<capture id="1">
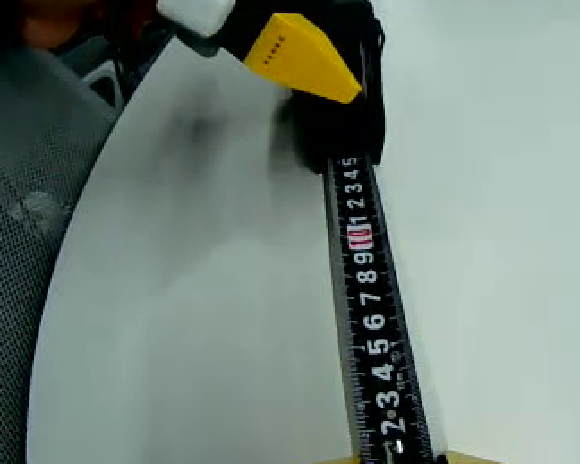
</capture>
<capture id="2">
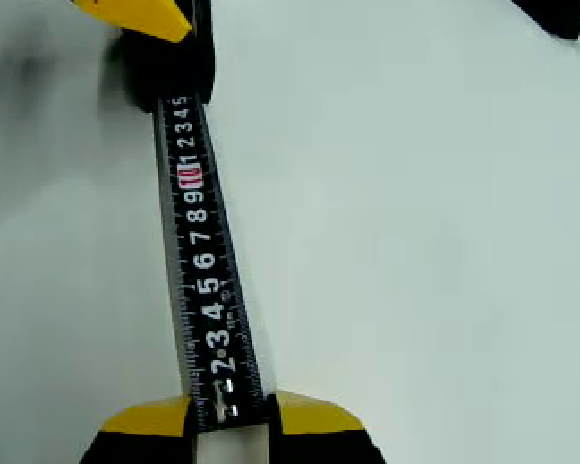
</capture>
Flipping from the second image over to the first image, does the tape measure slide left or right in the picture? right
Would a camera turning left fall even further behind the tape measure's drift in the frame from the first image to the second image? no
